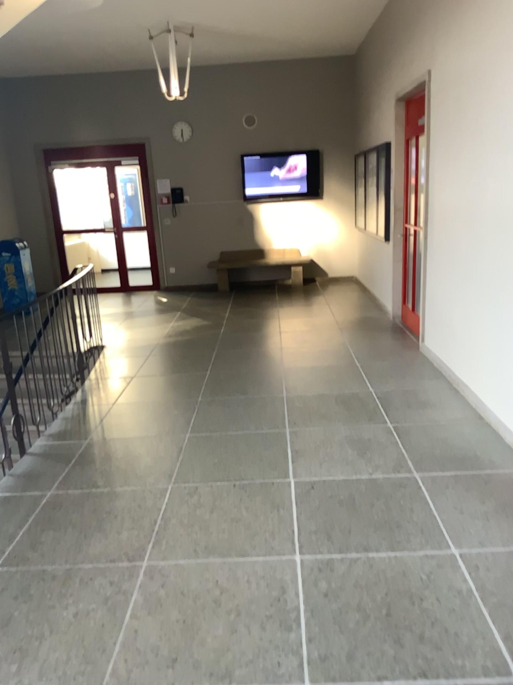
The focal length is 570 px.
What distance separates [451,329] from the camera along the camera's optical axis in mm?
4445

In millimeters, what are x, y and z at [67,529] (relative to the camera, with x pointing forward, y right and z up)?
(2840, -959, -950)

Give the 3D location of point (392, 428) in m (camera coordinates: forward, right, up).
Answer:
(3.77, 0.90, -0.58)

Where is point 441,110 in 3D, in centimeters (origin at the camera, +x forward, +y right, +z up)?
(444, 144, 181)

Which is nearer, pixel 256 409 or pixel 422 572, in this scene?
pixel 422 572

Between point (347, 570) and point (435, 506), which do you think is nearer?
point (347, 570)

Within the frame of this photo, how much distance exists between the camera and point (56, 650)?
2.09 m

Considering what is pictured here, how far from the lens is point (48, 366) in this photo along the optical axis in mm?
4828

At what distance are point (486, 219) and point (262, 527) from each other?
7.96ft

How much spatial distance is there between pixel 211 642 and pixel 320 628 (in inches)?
16.1

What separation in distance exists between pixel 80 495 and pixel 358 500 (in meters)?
1.53

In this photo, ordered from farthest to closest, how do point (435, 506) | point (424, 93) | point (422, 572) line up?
point (424, 93), point (435, 506), point (422, 572)

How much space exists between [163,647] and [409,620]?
0.92 meters

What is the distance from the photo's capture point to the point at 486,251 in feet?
12.2

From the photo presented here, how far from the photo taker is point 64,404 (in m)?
4.38

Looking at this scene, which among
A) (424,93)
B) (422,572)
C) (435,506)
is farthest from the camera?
(424,93)

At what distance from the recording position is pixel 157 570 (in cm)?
249

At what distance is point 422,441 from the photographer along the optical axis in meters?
3.54

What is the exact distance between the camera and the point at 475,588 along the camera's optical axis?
226 cm

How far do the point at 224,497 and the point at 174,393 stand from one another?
1718 millimetres

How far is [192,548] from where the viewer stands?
2629mm

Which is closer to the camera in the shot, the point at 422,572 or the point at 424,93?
the point at 422,572

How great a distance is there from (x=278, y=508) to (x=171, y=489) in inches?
24.9
